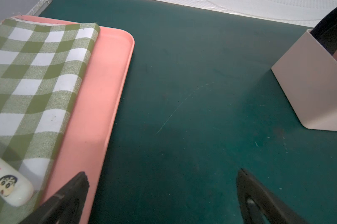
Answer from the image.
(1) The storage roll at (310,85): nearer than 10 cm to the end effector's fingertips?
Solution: no
